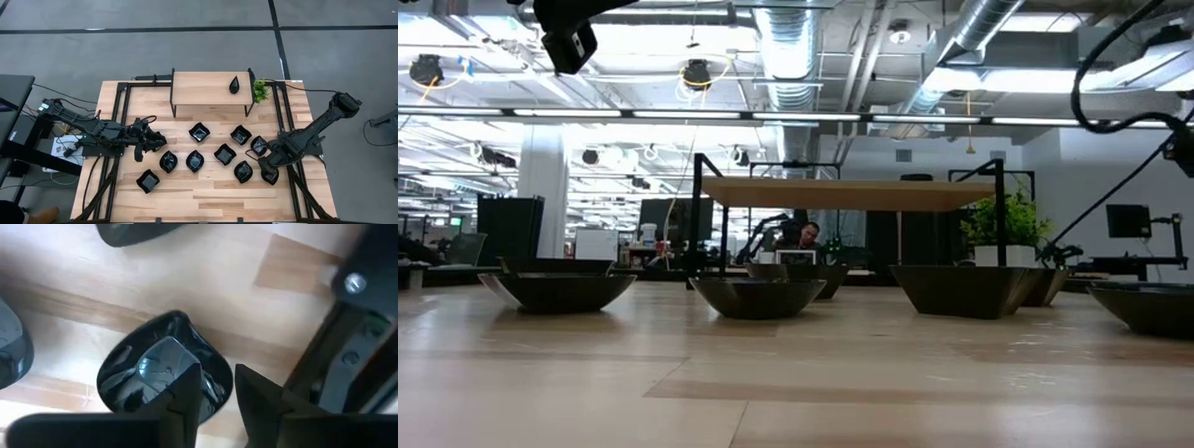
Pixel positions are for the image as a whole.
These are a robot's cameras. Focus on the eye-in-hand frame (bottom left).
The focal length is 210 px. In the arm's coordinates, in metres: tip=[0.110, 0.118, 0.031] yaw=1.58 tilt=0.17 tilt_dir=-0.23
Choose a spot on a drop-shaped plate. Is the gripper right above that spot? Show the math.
Drop-shaped plate: at (143, 373)
Spot straight below the gripper: (216, 333)
Offset right in the image ~ -0.044 m
Offset up in the image ~ -0.011 m
Image right, in the arm's axes = (cos(yaw), sin(yaw)) = (cos(1.58), sin(1.58)) = (-0.009, 1.000)
Image up, in the arm's axes = (-sin(yaw), cos(yaw)) = (-1.000, -0.009)
Move = offset right * image right + offset up * image up = -0.044 * (-0.009, 1.000) + (-0.011) * (-1.000, -0.009) = (0.011, -0.044) m
Goal = tip + move = (0.110, 0.118) + (0.011, -0.044) = (0.121, 0.074) m
Length of the move = sqrt(0.011**2 + (-0.044)**2) = 0.045 m
Lined up (within 0.02 m)? 0.045 >= 0.02, so no
